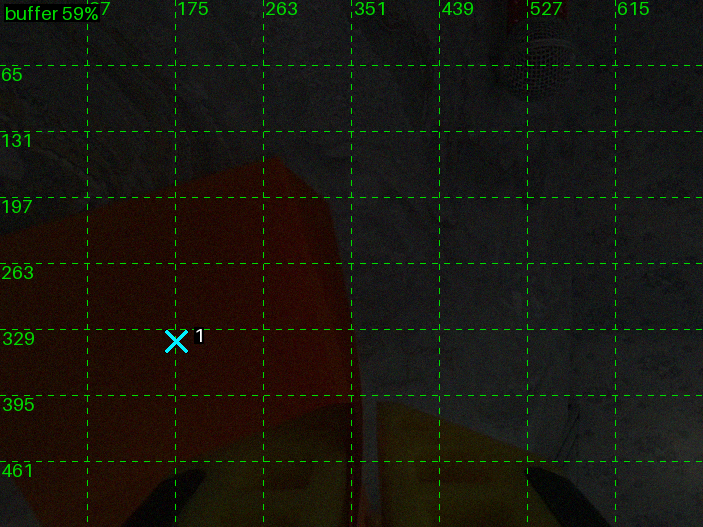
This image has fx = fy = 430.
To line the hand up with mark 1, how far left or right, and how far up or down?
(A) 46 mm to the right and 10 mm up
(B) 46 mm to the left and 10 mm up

B

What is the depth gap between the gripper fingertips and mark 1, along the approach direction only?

17 mm.

